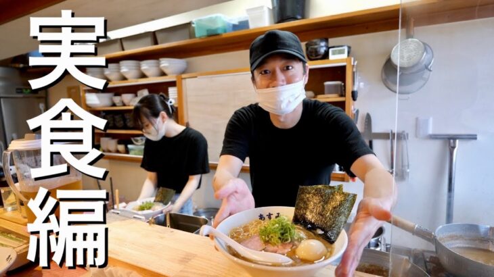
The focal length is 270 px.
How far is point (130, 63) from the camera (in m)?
3.33
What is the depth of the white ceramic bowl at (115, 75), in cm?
352.2
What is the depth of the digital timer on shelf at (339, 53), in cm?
216.4
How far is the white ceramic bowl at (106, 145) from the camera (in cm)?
391.2
